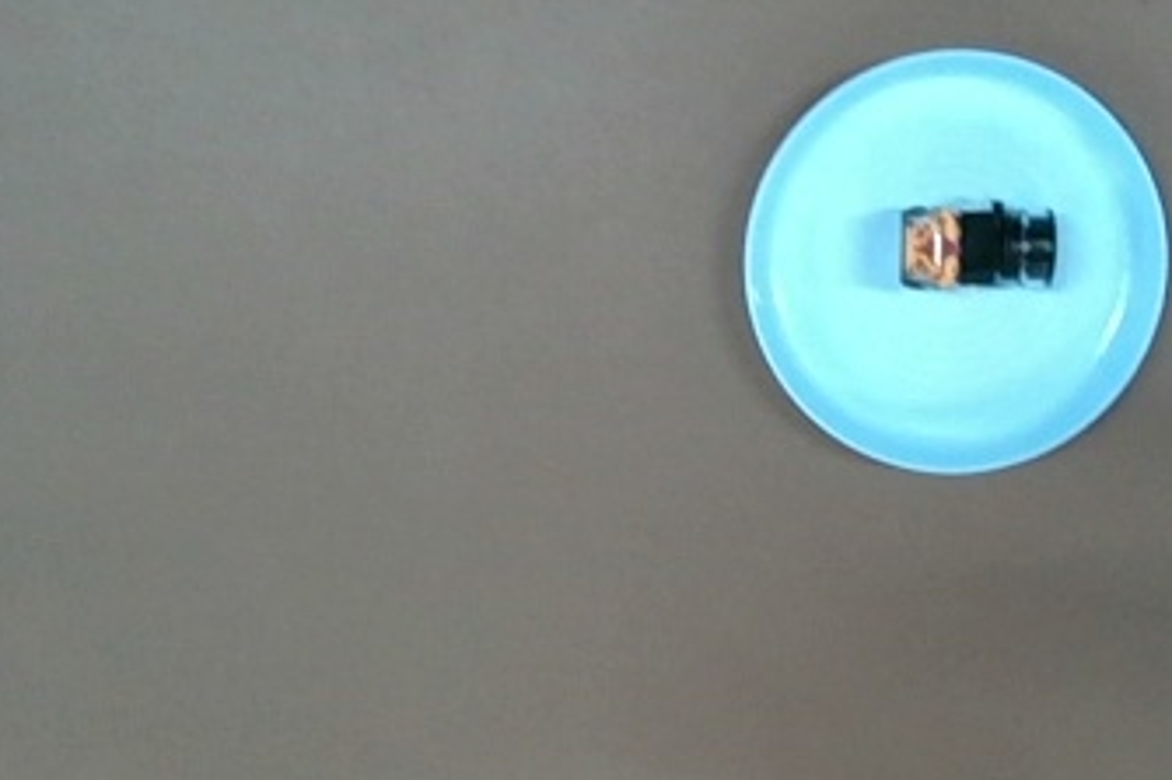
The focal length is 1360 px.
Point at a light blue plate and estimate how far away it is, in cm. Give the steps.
Pixel: (935, 383)
Opposite edges: (746, 260), (1166, 260)
Span in the image = 1166 - 746 = 420 px
Real span: about 18.5 cm
Distance from the camera = focal length * real span / span in the image = 1360 * 18.5 / 420 = 59.9 cm
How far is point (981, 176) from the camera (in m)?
0.60
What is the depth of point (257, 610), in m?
0.66
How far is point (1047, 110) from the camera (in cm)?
59.3
